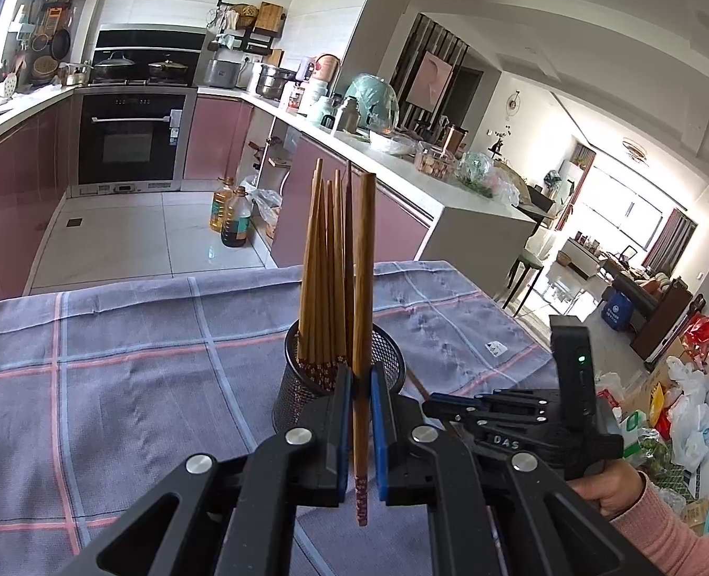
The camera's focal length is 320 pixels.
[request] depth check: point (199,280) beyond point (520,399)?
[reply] yes
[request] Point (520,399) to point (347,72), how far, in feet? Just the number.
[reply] 6
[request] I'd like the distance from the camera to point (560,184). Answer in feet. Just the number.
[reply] 18
